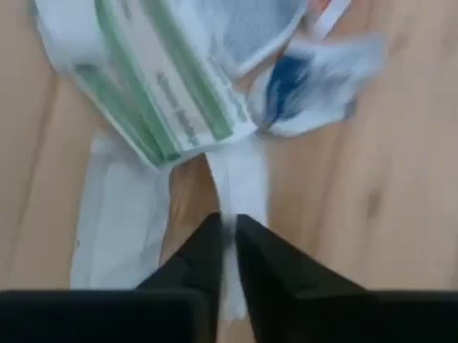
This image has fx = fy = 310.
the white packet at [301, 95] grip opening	3.5 cm
